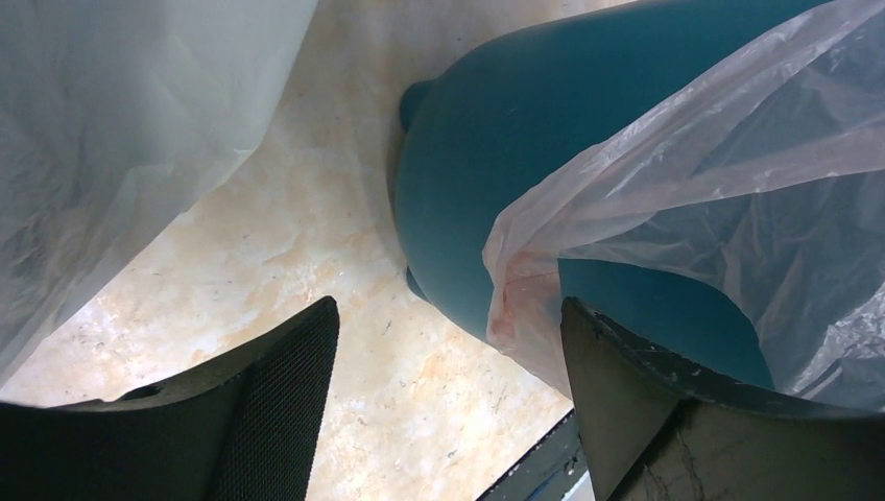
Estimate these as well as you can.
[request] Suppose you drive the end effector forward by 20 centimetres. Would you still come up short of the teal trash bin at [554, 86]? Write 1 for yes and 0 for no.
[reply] 0
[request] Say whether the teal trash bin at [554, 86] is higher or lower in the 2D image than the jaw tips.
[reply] Higher
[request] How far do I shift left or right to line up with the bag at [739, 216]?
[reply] Right: 8 centimetres
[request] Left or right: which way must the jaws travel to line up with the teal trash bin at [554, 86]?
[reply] Right
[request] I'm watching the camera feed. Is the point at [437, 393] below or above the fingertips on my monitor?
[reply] Below
